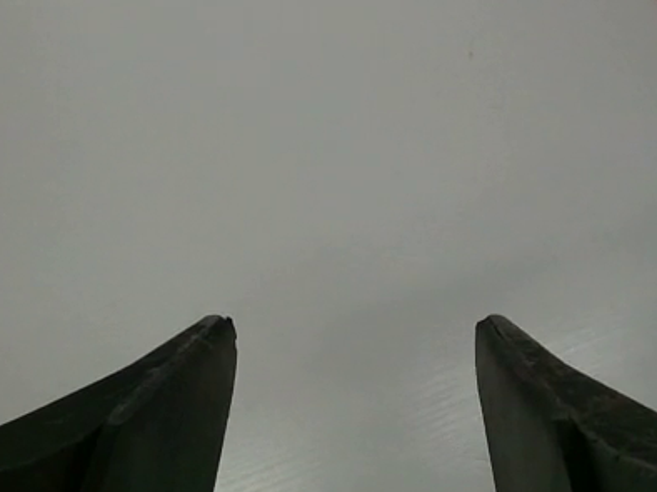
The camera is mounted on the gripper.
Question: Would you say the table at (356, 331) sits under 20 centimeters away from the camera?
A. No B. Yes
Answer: A.

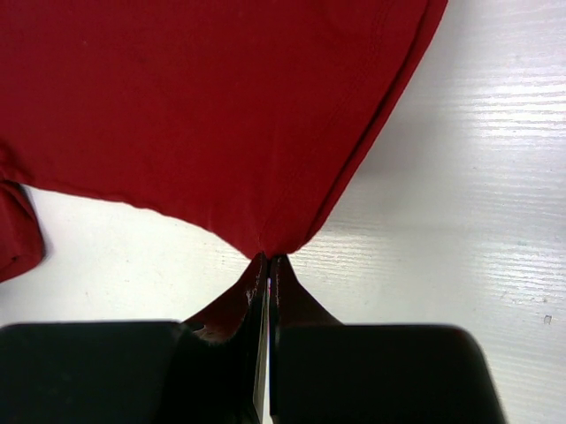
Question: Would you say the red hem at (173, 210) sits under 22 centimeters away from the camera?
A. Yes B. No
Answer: B.

